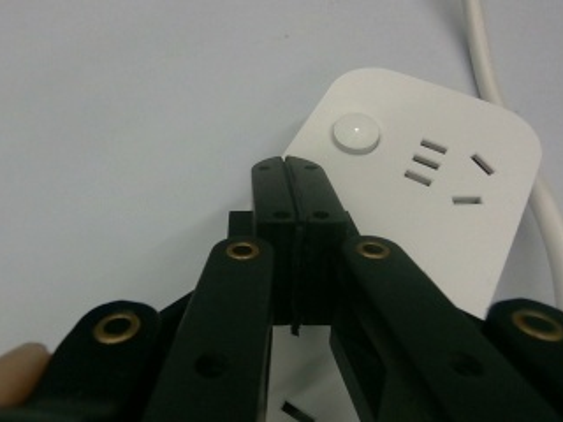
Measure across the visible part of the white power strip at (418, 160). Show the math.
Physical size ~ 7.1 cm
Opposite edges: (326, 94), (516, 231)
Size in the image = sqrt((516 - 326)**2 + (231 - 94)**2) = 234 px
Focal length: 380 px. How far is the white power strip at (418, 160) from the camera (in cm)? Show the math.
Distance from the camera = focal length * physical size / size in the image = 380 * 7.1 / 234 = 11.5 cm
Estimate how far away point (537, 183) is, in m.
0.127
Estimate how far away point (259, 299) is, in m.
0.063
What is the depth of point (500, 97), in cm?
15.7
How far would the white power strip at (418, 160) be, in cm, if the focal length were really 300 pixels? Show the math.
Distance from the camera = focal length * physical size / size in the image = 300 * 7.1 / 234 = 9.1 cm
